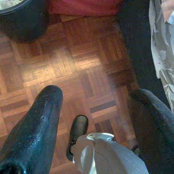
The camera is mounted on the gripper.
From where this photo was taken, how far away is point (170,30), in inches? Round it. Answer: Roughly 16 in
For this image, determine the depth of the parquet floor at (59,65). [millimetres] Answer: Roughly 655 mm
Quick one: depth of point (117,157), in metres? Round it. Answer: Roughly 0.20 m
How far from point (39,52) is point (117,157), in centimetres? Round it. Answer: Roughly 57 cm
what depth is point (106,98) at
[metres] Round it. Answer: Roughly 0.67 m
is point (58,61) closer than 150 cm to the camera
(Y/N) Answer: Y
